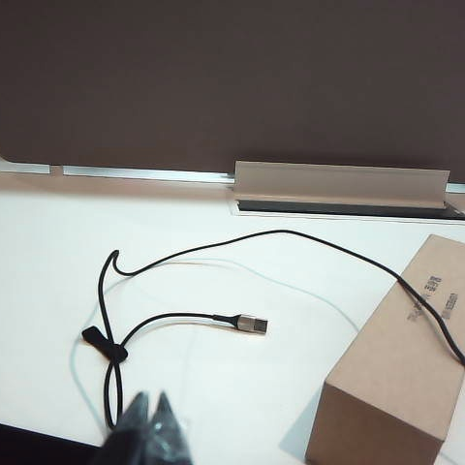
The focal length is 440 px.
lateral correction for the box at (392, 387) ... Right.
jaw tips to the box forward along the gripper's axis ... 120 mm.
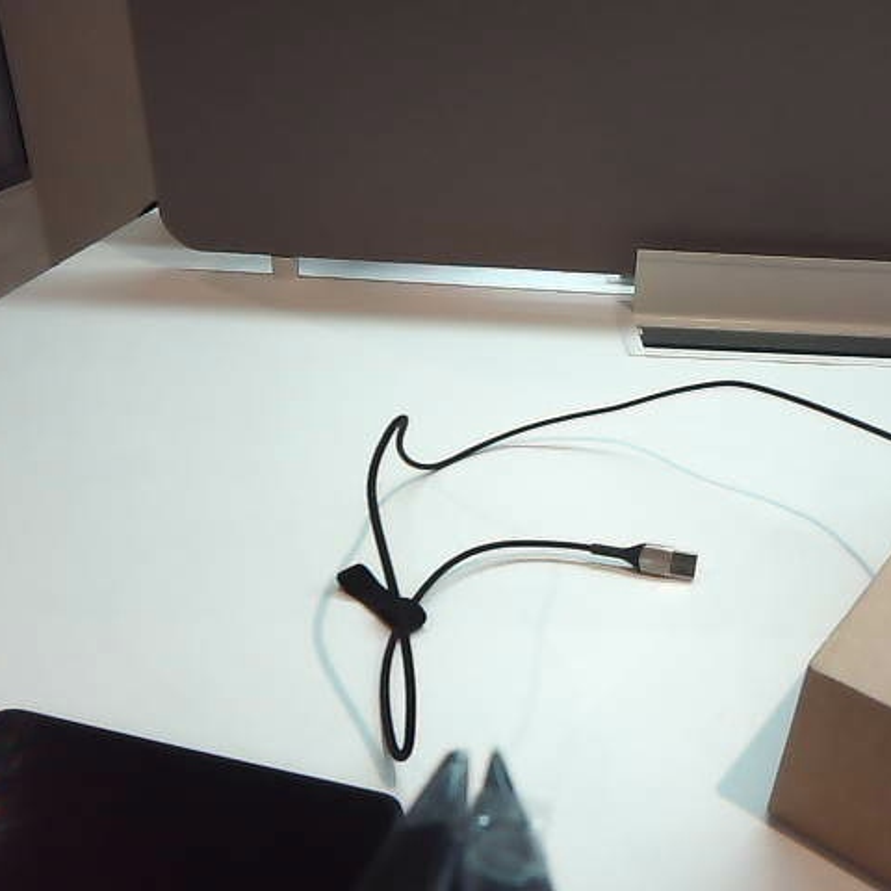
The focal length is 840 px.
lateral correction for the black phone ... Left.
jaw tips to the black phone forward along the gripper's axis ... 112 mm.
